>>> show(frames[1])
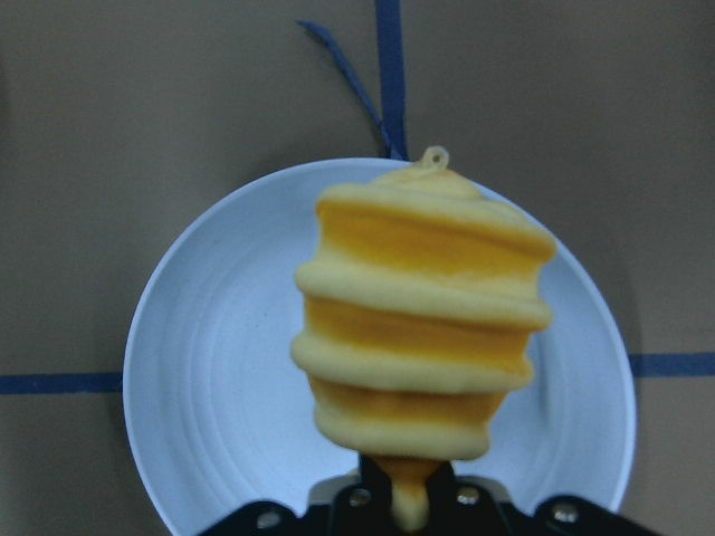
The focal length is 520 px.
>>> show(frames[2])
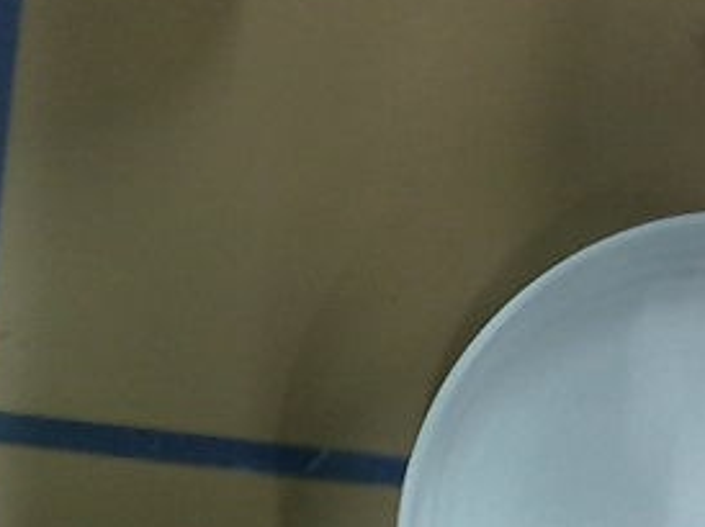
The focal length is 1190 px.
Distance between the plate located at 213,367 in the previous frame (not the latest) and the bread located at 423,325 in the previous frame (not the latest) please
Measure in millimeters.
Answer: 140
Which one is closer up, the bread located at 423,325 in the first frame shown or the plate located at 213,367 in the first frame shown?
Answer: bread
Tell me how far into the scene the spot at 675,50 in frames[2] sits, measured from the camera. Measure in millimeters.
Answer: 378
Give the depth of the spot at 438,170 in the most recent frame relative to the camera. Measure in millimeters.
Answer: 365
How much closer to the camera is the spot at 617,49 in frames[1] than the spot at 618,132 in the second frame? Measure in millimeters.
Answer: 180
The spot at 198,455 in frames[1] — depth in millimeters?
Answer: 233
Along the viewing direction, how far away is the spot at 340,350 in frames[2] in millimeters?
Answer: 361
